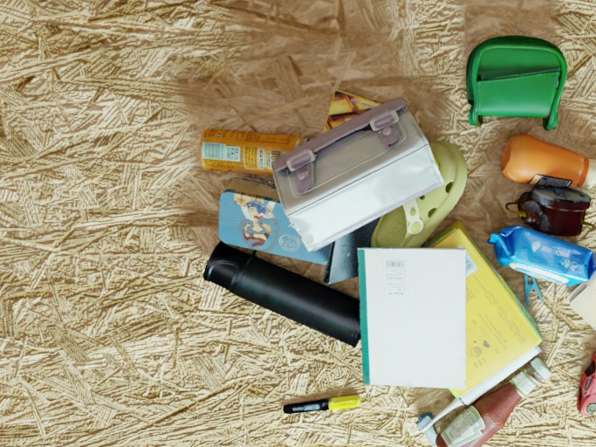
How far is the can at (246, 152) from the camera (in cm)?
111.4
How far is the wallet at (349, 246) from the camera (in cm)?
112.4
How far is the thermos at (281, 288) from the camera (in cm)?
116.7
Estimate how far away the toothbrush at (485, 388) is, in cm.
120.9
